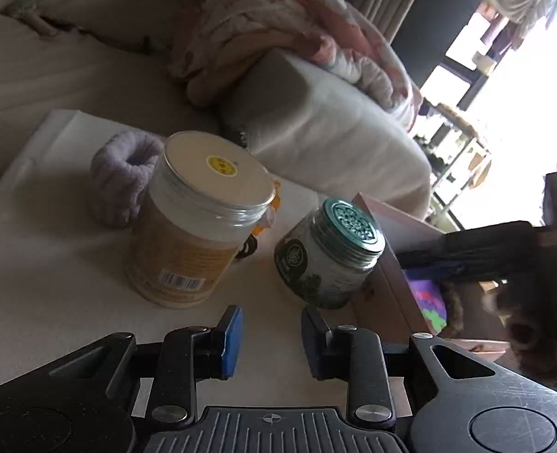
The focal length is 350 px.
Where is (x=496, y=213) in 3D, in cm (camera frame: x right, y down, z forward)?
(159.5, -10.4, 218.2)

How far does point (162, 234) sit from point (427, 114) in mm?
2677

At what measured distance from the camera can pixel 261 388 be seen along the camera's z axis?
220 mm

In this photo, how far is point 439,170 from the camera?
6.985ft

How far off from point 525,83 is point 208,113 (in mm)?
2615

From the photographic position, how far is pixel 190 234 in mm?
185

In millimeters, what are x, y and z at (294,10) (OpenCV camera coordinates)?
(32, -403, 559)

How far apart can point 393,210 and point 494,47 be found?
8.115 ft

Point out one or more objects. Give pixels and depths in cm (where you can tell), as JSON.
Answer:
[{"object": "box", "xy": [385, 294], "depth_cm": 30.4}, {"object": "lilac fluffy band", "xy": [121, 183]}, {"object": "pink patterned blanket", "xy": [292, 30], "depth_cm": 56.8}, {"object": "small green-lidded jar", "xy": [329, 257], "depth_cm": 26.5}, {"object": "white table", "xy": [15, 270], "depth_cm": 17.6}, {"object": "tall clear jar", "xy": [195, 220]}]

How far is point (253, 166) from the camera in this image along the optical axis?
22.0 cm

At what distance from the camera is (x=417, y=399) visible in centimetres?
7.5

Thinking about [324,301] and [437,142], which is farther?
[437,142]

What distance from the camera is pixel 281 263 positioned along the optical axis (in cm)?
28.9

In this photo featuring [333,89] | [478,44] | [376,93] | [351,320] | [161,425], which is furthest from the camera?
[478,44]

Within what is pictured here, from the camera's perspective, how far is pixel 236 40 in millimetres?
574

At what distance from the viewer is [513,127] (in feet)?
7.004

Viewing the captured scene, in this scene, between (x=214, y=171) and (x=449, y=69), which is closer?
(x=214, y=171)

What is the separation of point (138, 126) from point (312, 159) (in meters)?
0.273
